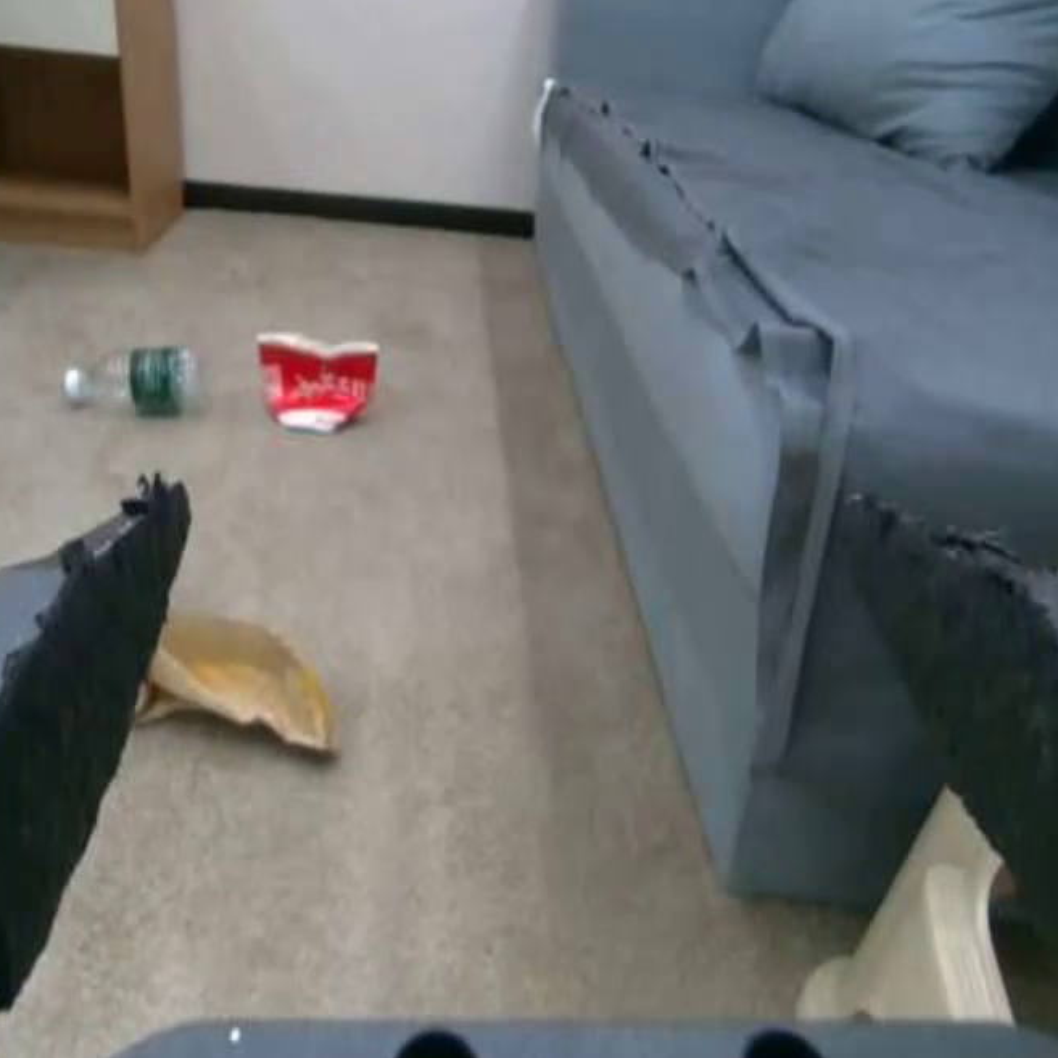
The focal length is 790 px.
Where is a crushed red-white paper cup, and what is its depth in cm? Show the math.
Pixel: (318, 385)
Edges: (263, 378), (372, 390)
Size in the image = sqrt((372 - 263)**2 + (390 - 378)**2) = 110 px
Actual size ~ 14.9 cm
Depth = focal length * actual size / size in the image = 790 * 14.9 / 110 = 107.0 cm
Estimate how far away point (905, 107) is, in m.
1.056
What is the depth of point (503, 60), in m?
1.722
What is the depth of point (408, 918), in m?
0.539
